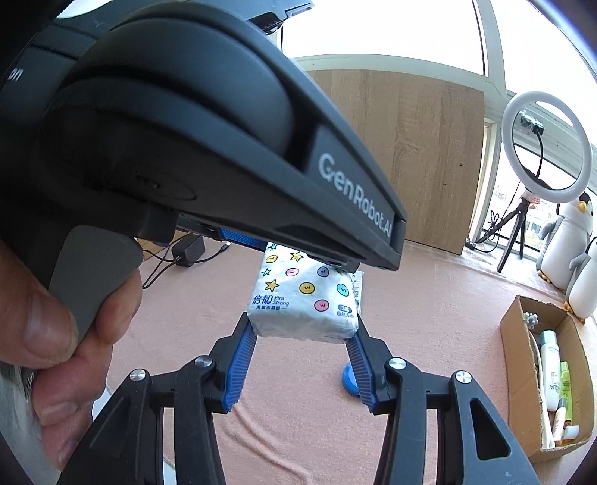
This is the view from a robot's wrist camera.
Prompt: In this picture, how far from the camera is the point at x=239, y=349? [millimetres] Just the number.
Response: 86

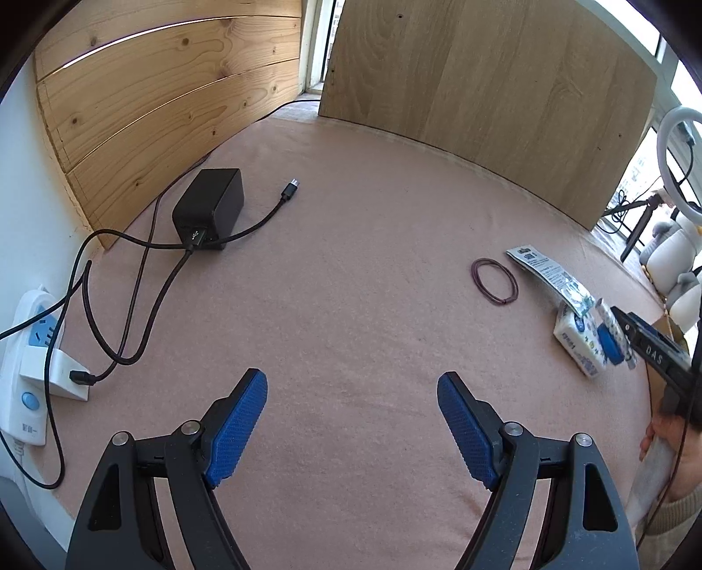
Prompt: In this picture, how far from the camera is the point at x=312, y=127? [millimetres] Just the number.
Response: 339

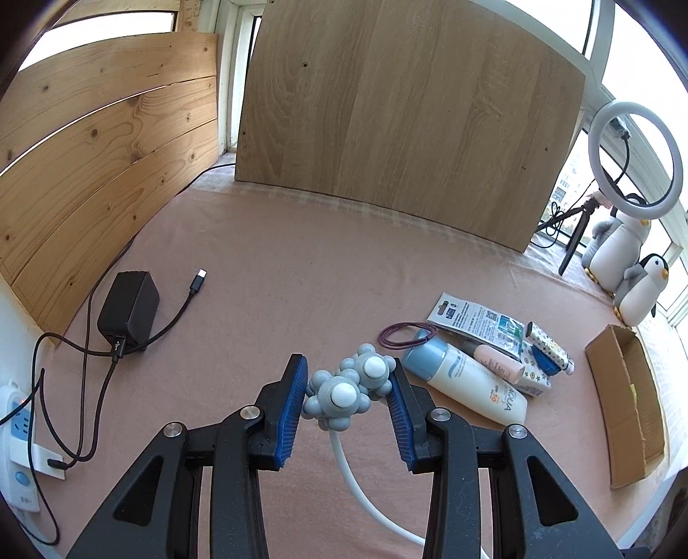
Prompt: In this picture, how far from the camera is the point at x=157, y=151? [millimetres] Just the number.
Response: 262

